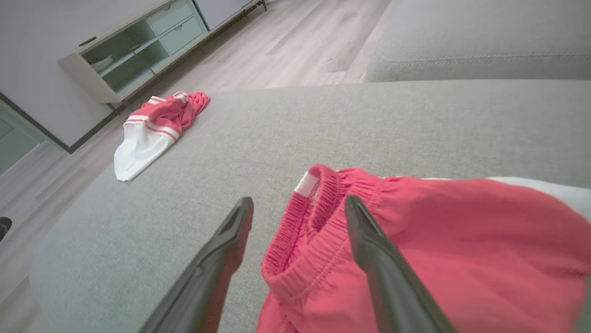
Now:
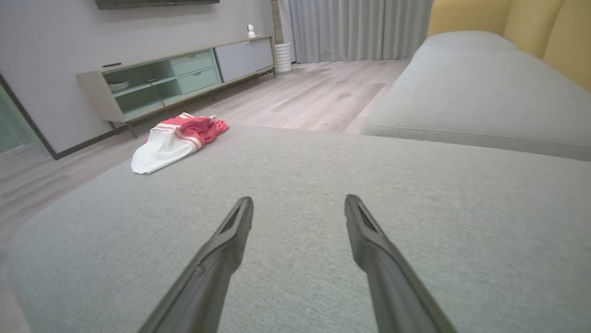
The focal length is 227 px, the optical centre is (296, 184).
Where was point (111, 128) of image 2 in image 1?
[112, 110]
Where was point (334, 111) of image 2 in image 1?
[339, 40]
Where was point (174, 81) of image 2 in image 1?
[157, 43]
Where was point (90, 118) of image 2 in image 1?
[88, 104]
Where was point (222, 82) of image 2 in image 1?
[208, 30]
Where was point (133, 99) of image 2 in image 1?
[121, 74]
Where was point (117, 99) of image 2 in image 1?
[105, 78]
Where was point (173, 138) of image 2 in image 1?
[146, 133]
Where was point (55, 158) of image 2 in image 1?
[70, 152]
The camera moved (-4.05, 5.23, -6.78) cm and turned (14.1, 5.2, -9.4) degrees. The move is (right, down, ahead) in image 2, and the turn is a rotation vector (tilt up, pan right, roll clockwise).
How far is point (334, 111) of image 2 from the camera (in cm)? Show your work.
Match in image 1: (339, 40)
Lens distortion: small
Corrected for the turn = (339, 40) rotated by (-14.1, -5.2, 9.4) degrees = (330, 116)
Parallax in y = 116 - 111 = 5 px, too small to triangulate
Estimated depth ≈ 168.5 cm
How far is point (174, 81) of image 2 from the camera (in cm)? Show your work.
Match in image 1: (157, 43)
Lens distortion: small
Corrected for the turn = (157, 43) rotated by (-14.1, -5.2, 9.4) degrees = (166, 86)
Parallax in x = 166 - 174 = -8 px, too small to triangulate
Estimated depth ≈ 191.7 cm
